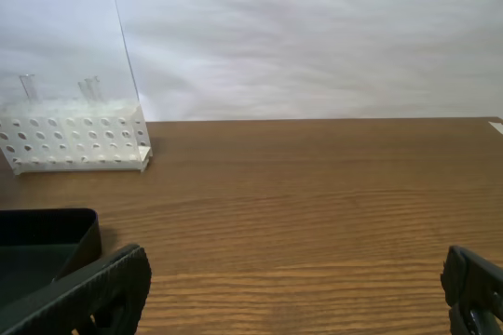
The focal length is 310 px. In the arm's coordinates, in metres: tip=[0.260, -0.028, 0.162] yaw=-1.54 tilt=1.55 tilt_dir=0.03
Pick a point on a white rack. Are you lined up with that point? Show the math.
White rack: pixel (77, 140)
Where the gripper would land if it went straight down: below the image
Gap right in the image ≈ -0.305 m
Gap up in the image ≈ 0.312 m
Image right, in the arm's axes = (cos(yaw), sin(yaw)) = (cos(-1.54), sin(-1.54)) = (0.031, -1.000)
Image up, in the arm's axes = (-sin(yaw), cos(yaw)) = (1.000, 0.031)
Move = gap right * image right + gap up * image up = -0.305 * (0.031, -1.000) + 0.312 * (1.000, 0.031) = (0.303, 0.315) m
New position = tip + move = (0.260, -0.028) + (0.303, 0.315) = (0.563, 0.287) m
Length of the move = sqrt(0.303^2 + 0.315^2) = 0.437 m
Lined up (within 0.02 m)? 0.437 >= 0.02, so no
